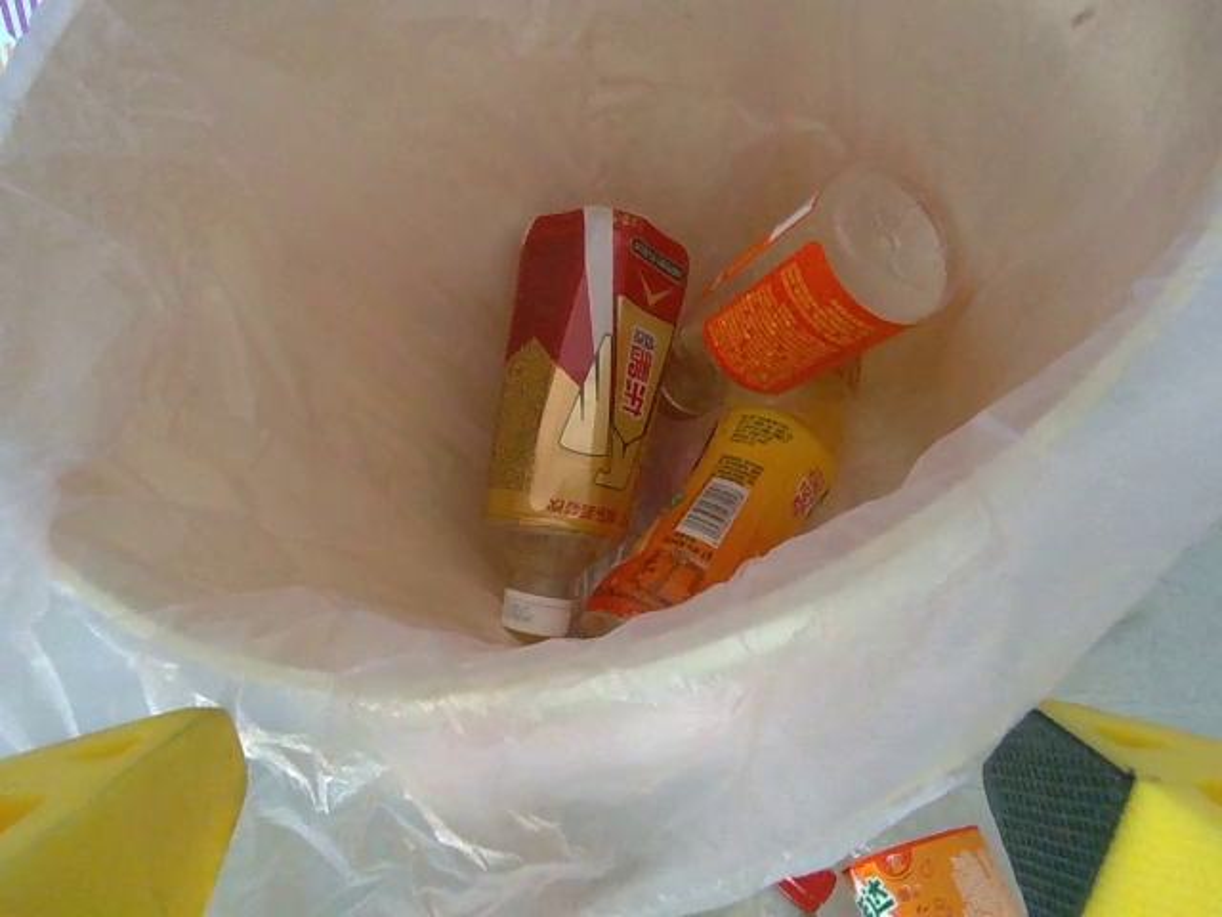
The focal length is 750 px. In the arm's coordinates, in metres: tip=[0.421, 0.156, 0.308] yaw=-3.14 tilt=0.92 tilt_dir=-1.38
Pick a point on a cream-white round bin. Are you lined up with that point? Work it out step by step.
Cream-white round bin: at (571, 658)
Going straight down, the gripper lands at: (614, 744)
Offset right in the image ≈ -0.002 m
Offset up in the image ≈ 0.008 m
Image right, in the arm's axes = (cos(yaw), sin(yaw)) = (cos(-3.14), sin(-3.14)) = (-1.000, -0.002)
Image up, in the arm's axes = (-sin(yaw), cos(yaw)) = (0.002, -1.000)
Move = offset right × image right + offset up × image up = -0.002 × (-1.000, -0.002) + 0.008 × (0.002, -1.000) = (0.002, -0.008) m
New position = tip + move = (0.421, 0.156) + (0.002, -0.008) = (0.423, 0.148) m
Distance to move = √(0.002² + (-0.008)²) = 0.008 m
Lined up (within 0.02 m)? 0.008 < 0.02, so yes
